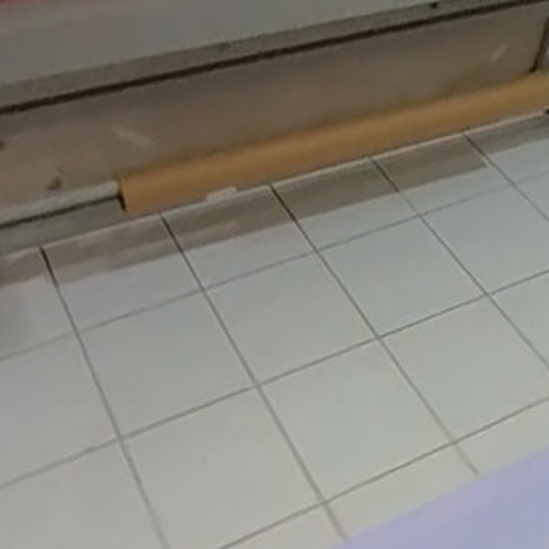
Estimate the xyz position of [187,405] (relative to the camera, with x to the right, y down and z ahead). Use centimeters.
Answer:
(-18.6, 28.0, 187.2)

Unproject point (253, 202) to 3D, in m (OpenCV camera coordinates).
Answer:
(-0.054, -0.189, 2.230)

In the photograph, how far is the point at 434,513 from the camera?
5.472ft

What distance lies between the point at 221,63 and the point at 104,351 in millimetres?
689

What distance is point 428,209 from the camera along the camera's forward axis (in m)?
2.29

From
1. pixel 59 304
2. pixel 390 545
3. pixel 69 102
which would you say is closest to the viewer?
pixel 390 545

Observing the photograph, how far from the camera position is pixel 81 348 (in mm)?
1945

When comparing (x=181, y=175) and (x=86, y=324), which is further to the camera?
(x=86, y=324)

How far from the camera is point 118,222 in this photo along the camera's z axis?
2085mm

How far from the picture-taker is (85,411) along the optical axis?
1824mm

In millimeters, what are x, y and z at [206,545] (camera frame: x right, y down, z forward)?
(-125, 505, 1631)

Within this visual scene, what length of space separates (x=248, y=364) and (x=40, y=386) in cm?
45.0

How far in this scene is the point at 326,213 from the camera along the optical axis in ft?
7.53

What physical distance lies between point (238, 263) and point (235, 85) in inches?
17.50

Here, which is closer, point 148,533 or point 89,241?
point 148,533

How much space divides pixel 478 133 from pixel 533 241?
34.7 cm

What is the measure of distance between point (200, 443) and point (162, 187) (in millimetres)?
541

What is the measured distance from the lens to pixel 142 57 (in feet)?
5.47

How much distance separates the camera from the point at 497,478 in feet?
5.75

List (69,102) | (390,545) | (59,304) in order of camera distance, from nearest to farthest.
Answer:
(390,545) → (69,102) → (59,304)

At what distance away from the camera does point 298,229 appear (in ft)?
7.33

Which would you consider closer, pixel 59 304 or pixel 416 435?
pixel 416 435

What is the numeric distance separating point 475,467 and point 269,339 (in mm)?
542
